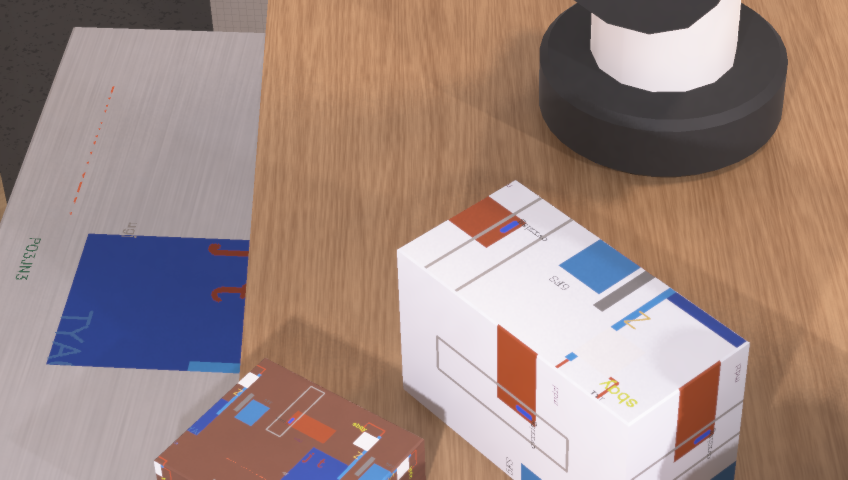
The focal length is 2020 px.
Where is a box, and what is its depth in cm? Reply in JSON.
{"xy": [564, 350], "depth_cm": 76.4}
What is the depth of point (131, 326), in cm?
89.8
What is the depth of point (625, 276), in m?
0.79
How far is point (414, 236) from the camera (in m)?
0.94
